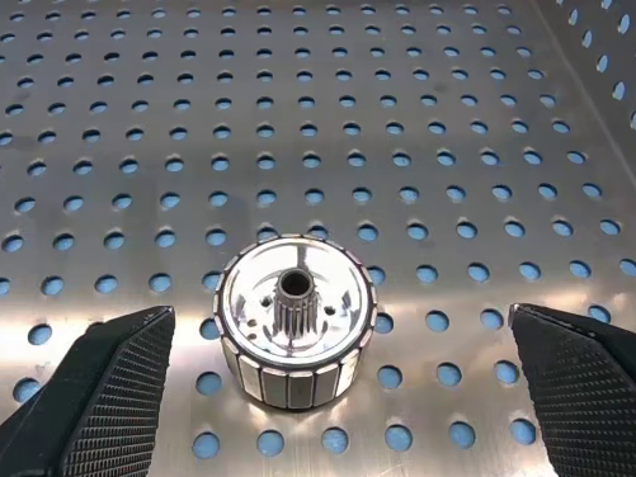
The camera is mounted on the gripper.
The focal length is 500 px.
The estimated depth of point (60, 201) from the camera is 176 millimeters.
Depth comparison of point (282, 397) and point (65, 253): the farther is point (65, 253).
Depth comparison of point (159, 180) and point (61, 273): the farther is point (159, 180).
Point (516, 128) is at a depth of 219 millimeters.
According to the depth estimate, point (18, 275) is 157 millimeters from the camera.
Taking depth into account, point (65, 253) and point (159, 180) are 43 millimeters apart.
